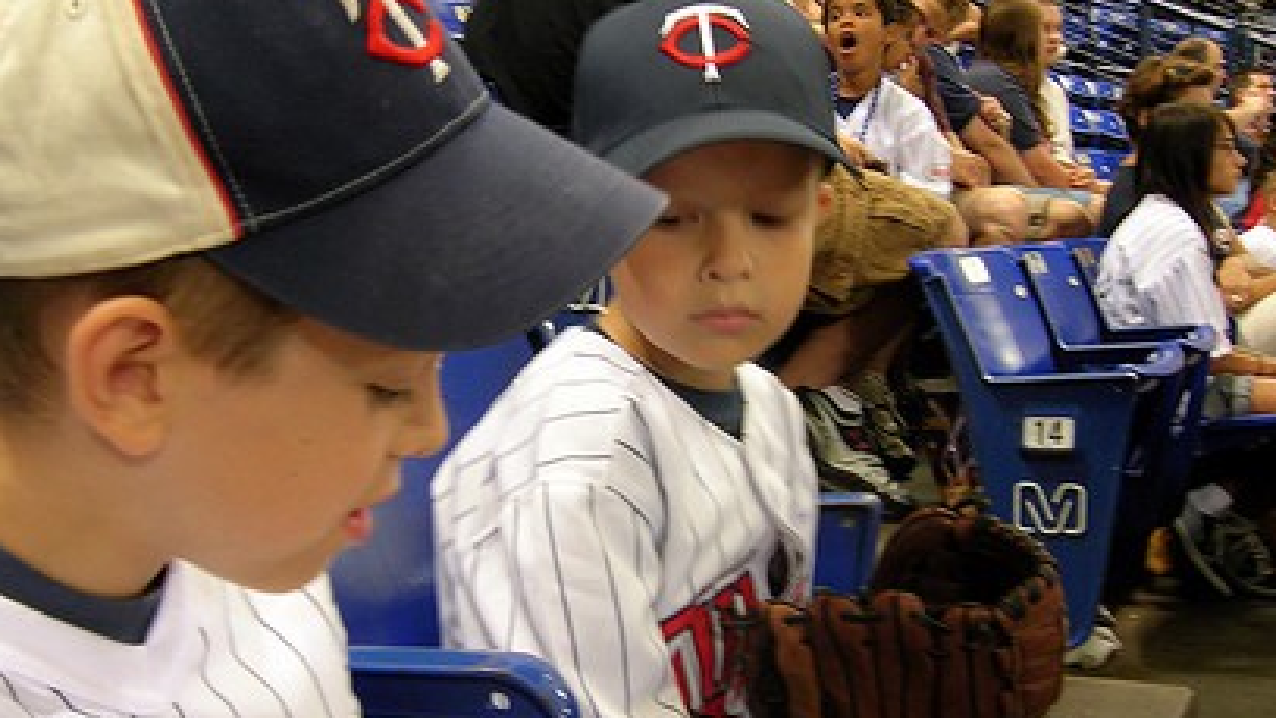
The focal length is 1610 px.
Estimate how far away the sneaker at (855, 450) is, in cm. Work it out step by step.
Edges: (810, 387), (890, 514)
Actual size parallel to the image plane: about 31.8 cm
Size in the image = sqrt((890 - 810)^2 + (514 - 387)^2) = 150 px
Distance = focal length * actual size / size in the image = 1610 * 31.8 / 150 = 341.3 cm
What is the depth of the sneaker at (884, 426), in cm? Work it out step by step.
Edges: (866, 372), (908, 479)
Actual size parallel to the image plane: about 26.2 cm
Size in the image = sqrt((908 - 866)^2 + (479 - 372)^2) = 115 px
Distance = focal length * actual size / size in the image = 1610 * 26.2 / 115 = 366.8 cm
